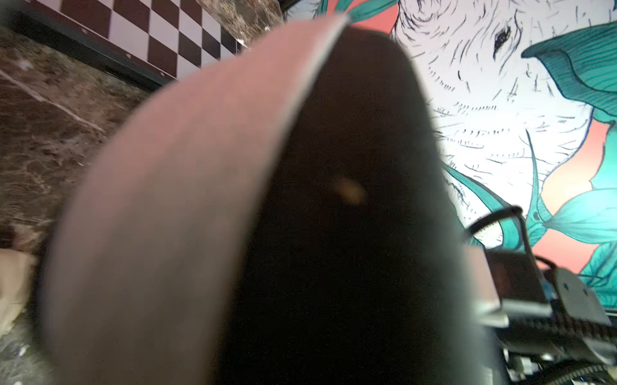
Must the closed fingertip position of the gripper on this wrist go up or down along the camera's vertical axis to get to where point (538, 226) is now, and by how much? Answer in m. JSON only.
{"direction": "down", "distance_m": 0.046}

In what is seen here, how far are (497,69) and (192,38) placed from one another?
0.648 meters

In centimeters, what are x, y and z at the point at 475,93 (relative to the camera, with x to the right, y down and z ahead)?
(42.9, -21.8, 53.5)

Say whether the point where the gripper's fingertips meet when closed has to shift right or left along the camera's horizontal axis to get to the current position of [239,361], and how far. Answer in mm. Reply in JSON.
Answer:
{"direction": "left", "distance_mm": 16}

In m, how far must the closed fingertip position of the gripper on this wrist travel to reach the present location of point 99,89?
0.268

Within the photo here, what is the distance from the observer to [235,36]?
408mm

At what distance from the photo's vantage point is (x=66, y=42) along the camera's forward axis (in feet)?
0.608

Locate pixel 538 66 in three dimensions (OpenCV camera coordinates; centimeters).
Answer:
(52.0, -25.0, 47.6)

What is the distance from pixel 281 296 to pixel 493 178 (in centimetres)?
71.8

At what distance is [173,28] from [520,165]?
0.760 metres

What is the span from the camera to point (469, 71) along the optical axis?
52.9cm

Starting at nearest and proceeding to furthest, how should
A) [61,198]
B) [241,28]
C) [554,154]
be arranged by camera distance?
[61,198] → [241,28] → [554,154]

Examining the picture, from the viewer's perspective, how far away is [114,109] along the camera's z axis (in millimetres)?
217

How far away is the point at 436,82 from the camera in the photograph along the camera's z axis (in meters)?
0.563

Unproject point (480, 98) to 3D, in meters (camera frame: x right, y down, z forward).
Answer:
(0.440, -0.204, 0.533)

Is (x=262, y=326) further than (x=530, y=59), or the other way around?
(x=530, y=59)

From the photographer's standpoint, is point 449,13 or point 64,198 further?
point 449,13

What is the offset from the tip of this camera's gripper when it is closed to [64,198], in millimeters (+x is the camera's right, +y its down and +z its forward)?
(-196, -41, 81)

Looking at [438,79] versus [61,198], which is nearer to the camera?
[61,198]

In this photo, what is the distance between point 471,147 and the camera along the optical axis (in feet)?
1.866

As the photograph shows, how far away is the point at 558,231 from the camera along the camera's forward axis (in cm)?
53.9

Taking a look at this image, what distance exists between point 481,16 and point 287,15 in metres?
0.509

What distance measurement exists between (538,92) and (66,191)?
817mm

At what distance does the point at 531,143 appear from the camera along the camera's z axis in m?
0.515

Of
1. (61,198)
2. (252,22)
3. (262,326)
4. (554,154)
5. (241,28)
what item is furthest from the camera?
(554,154)

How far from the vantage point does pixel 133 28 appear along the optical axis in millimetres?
220

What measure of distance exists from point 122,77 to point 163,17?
87 mm
